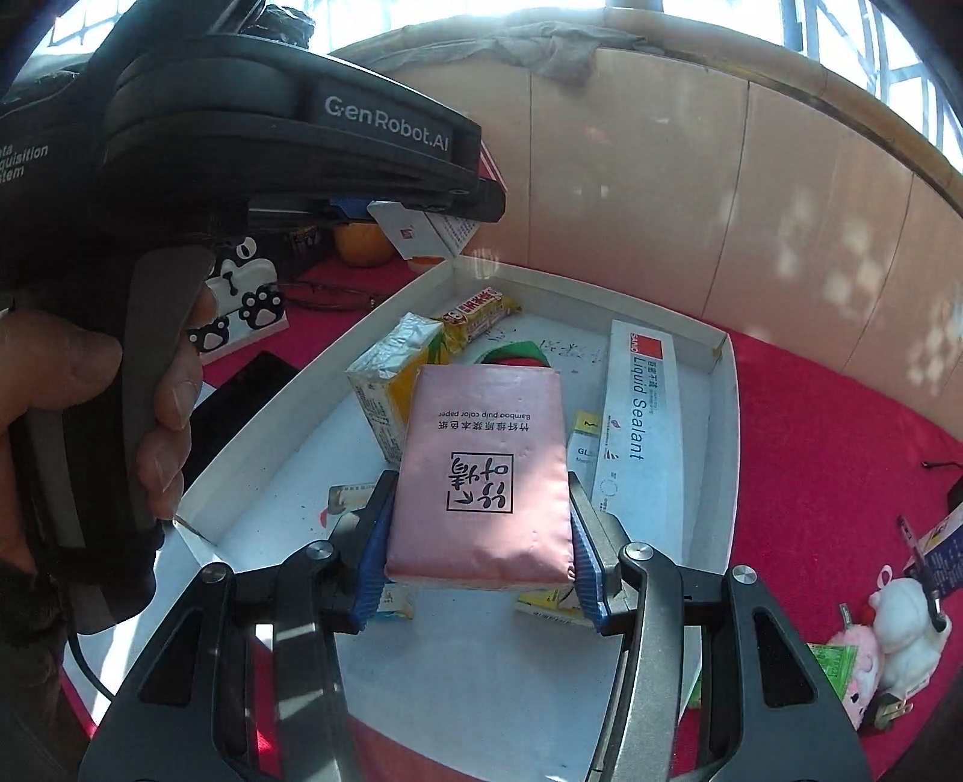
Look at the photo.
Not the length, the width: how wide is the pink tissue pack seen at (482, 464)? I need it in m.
Maybe 0.047 m.

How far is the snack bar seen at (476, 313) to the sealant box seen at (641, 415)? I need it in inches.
Estimated: 6.1 in.

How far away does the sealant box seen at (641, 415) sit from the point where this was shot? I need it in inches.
6.7 in, roughly.

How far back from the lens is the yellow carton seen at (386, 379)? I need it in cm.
Close to 15.9 cm.

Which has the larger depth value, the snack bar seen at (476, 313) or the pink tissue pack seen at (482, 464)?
Farther: the snack bar

